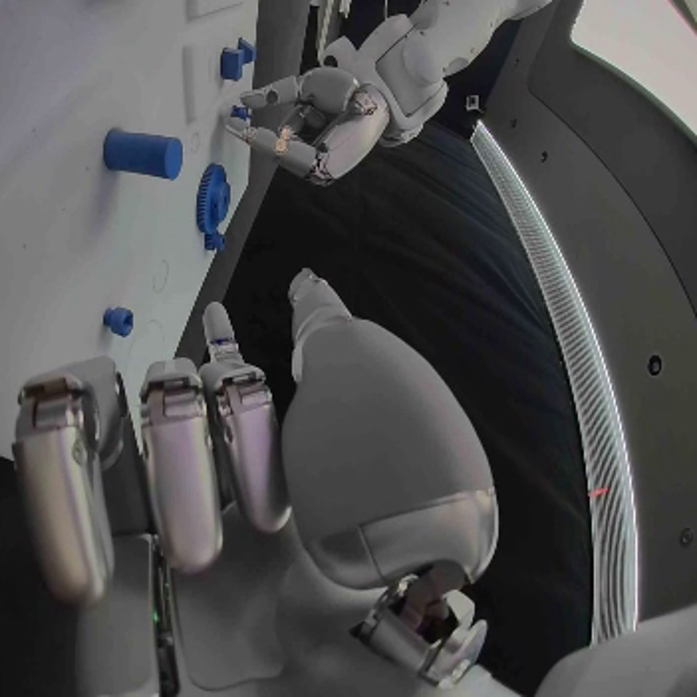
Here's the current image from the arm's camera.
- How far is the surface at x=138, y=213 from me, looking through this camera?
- 12.0 cm
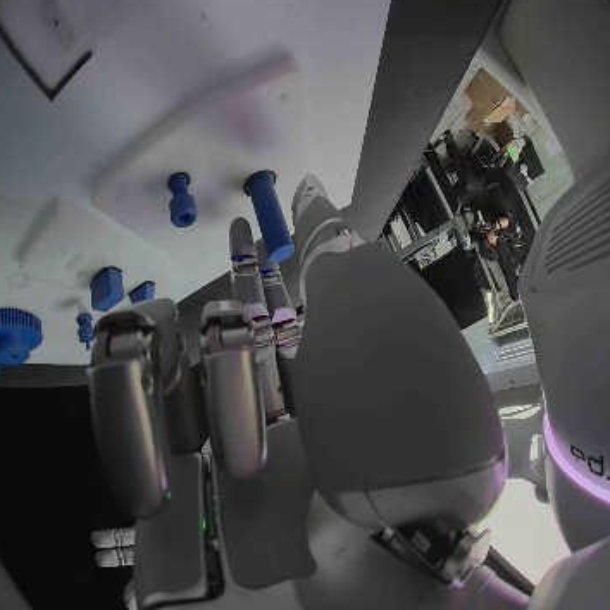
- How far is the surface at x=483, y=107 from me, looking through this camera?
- 116.5 cm
